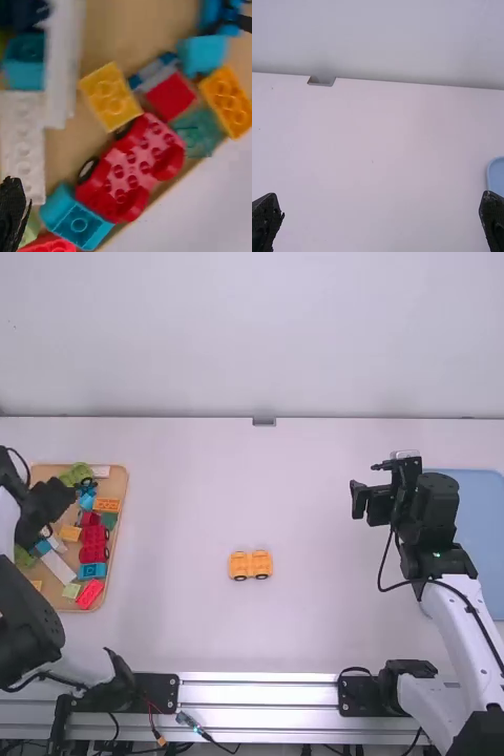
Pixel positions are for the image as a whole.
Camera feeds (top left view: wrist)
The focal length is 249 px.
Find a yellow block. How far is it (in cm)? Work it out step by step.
Location: (110, 96)
Edges: (94, 70), (124, 123)
Apparent size = sqrt((124 - 94)**2 + (123 - 70)**2) = 61 px
Physical size ~ 4.8 cm
Depth = focal length * physical size / apparent size = 249 * 4.8 / 61 = 19.6 cm
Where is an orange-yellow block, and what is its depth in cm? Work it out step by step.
Location: (230, 101)
Edges: (214, 112), (244, 92)
Apparent size = sqrt((244 - 214)**2 + (112 - 92)**2) = 36 px
Physical size ~ 3.3 cm
Depth = focal length * physical size / apparent size = 249 * 3.3 / 36 = 22.8 cm
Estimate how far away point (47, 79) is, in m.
0.17
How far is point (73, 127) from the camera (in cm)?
21.9
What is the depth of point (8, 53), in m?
0.17
